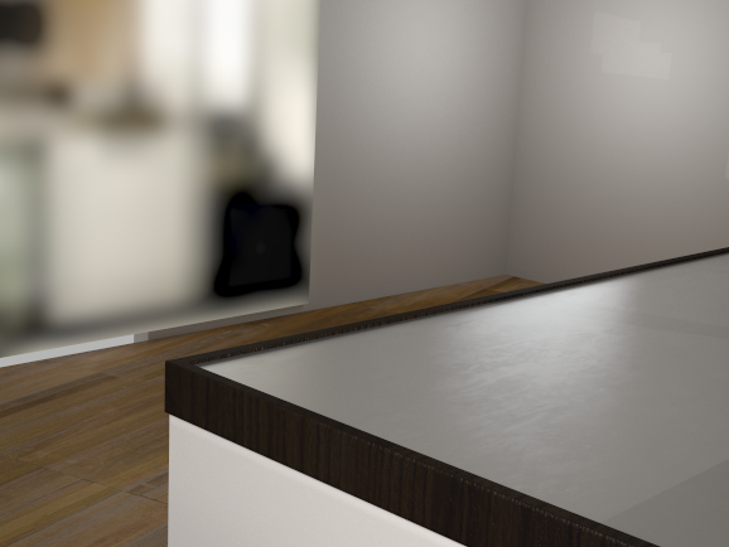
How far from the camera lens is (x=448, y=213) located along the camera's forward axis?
6632 millimetres

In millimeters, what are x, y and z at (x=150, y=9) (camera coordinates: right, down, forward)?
(-924, -1148, 4949)

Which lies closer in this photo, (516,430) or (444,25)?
(516,430)

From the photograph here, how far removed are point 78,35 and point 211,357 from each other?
12.8 feet

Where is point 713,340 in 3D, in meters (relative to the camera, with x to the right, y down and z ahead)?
(0.42, 0.08, 1.31)

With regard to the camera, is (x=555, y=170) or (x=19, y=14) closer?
(x=19, y=14)

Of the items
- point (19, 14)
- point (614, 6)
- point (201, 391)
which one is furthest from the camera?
point (614, 6)

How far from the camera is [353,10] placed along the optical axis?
5808 millimetres

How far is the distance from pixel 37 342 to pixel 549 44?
3.53 metres

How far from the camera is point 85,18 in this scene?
15.6 ft

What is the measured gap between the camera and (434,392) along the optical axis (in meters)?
1.07

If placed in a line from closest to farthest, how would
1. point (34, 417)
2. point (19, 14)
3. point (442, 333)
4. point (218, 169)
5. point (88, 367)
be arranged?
point (442, 333), point (34, 417), point (19, 14), point (88, 367), point (218, 169)

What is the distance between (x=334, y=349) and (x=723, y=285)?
2.33ft

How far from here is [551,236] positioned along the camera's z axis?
6856 mm

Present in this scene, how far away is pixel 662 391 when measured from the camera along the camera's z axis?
1103mm

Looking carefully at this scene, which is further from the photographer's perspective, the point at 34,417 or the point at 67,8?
the point at 67,8

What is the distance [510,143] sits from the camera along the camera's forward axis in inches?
273

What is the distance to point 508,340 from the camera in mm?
1265

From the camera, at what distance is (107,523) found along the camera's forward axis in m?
3.36

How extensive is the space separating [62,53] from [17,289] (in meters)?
0.99

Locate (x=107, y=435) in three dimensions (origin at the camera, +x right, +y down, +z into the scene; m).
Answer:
(-0.91, 0.58, 4.07)

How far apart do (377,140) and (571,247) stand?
1.47 metres

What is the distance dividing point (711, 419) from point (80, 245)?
420 centimetres
